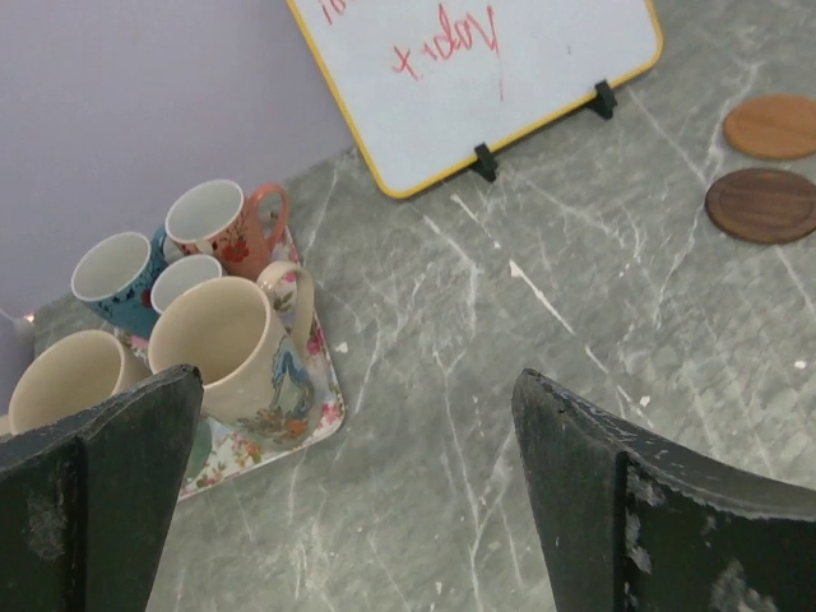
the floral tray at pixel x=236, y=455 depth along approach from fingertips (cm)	12
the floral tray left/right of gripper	left
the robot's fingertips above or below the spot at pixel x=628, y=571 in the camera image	above
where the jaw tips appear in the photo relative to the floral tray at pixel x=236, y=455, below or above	above
